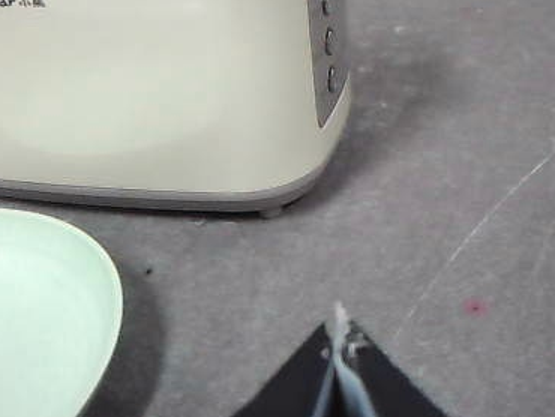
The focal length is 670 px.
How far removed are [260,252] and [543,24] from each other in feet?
1.170

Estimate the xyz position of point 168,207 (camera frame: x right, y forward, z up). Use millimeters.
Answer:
(-57, 366, 0)

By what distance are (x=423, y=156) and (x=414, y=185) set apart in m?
0.032

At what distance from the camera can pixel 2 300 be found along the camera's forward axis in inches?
12.74

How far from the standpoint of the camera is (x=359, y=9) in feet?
2.023

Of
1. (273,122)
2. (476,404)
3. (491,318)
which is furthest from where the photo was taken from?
(273,122)

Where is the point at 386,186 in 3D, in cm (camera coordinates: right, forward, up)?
(6.1, 37.7, 1.2)

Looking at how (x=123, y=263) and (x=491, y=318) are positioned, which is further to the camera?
(x=123, y=263)

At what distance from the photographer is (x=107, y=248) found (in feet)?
1.173

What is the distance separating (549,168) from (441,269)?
0.110 meters

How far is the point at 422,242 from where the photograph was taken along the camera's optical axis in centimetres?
33.4

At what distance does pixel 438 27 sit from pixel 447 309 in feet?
1.115

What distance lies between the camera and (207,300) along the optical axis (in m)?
0.316

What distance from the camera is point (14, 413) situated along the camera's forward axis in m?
0.271

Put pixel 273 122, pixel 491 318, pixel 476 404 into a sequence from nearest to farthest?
1. pixel 476 404
2. pixel 491 318
3. pixel 273 122

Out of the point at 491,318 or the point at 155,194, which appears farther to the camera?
the point at 155,194

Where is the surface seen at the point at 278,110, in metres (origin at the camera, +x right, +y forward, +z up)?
(0.000, 0.324, 0.047)

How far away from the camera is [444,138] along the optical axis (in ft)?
1.359

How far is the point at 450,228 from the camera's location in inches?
13.38

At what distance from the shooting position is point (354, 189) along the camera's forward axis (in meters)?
0.379

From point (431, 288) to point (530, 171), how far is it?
116 mm

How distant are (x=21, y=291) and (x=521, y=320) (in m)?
0.228

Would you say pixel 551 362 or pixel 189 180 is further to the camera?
pixel 189 180
